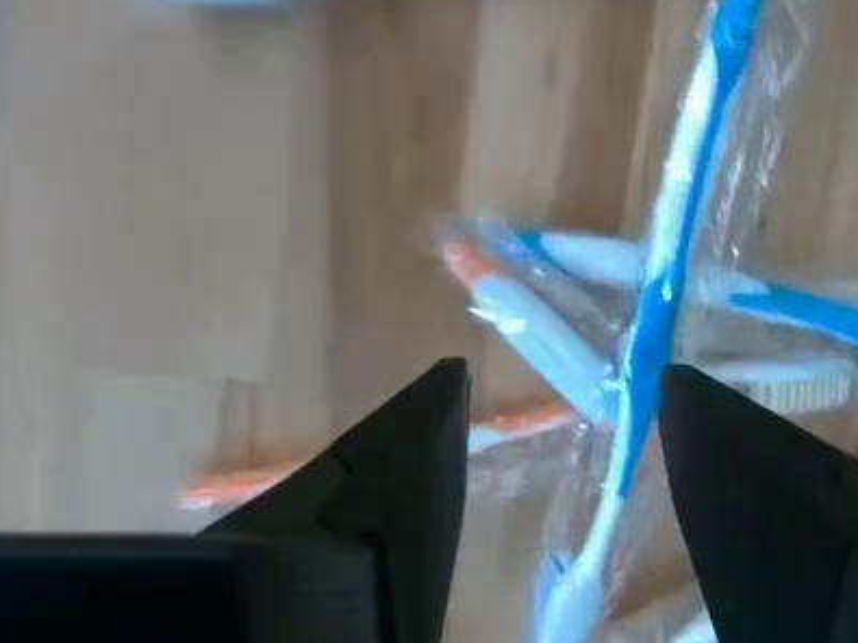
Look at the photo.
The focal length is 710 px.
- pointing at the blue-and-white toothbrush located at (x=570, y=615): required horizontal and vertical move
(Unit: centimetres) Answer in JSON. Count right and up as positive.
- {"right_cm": 0.6, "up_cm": -8.0}
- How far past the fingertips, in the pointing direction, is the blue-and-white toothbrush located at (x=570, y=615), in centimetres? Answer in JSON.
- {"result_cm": 3.7}
